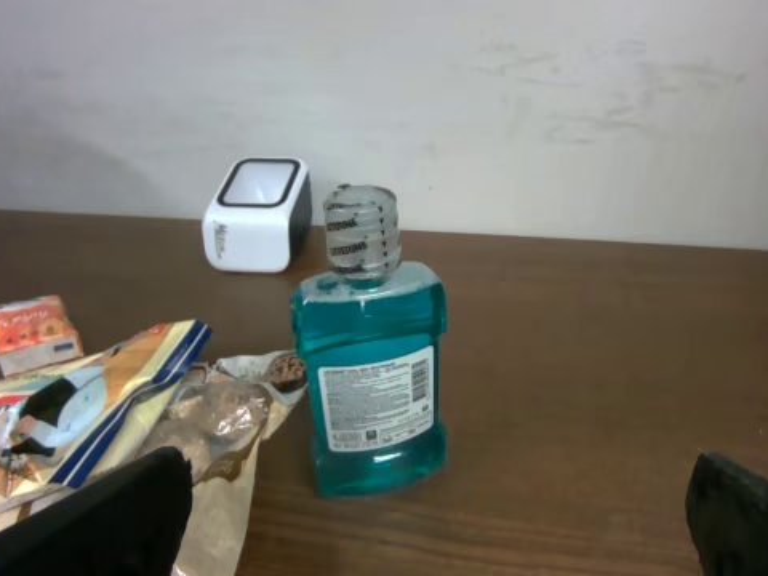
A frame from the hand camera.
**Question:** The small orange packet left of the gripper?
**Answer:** Yep.

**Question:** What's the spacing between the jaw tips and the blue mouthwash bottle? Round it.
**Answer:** Approximately 15 cm.

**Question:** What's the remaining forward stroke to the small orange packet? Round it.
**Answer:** About 26 cm.

